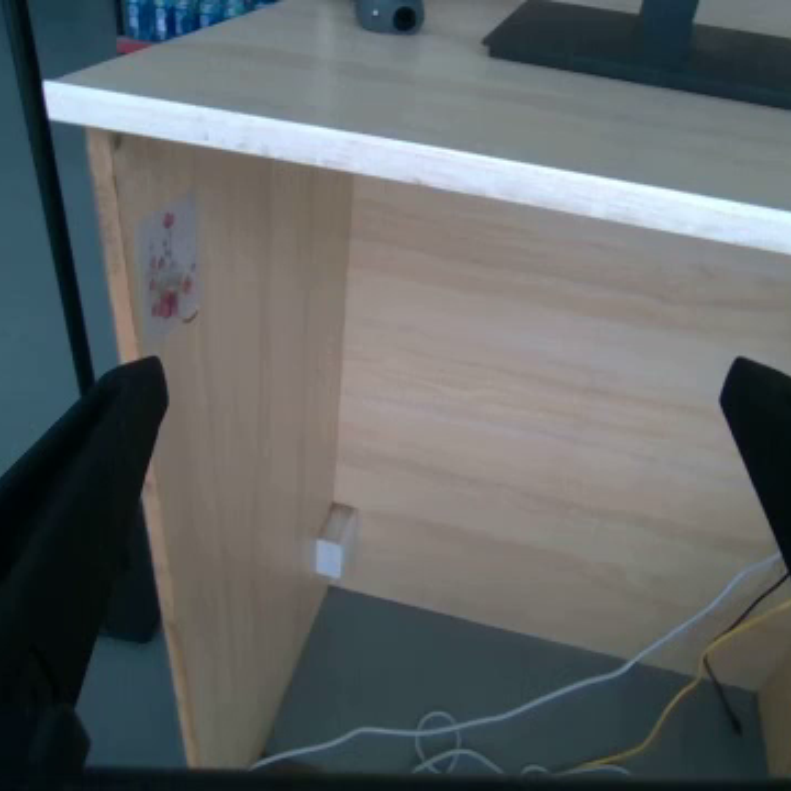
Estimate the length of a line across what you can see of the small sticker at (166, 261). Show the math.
Actual size: about 8.4 cm
Edges: (165, 210), (169, 331)
Apparent size = sqrt((169 - 165)^2 + (331 - 210)^2) = 121 px
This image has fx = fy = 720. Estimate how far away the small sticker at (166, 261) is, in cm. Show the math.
Distance from the camera = focal length * actual size / apparent size = 720 * 8.4 / 121 = 50.0 cm
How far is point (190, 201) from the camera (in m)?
0.474
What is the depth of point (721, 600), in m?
1.046
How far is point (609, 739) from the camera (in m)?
1.067
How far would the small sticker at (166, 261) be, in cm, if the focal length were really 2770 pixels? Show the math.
Distance from the camera = focal length * actual size / apparent size = 2770 * 8.4 / 121 = 192.3 cm
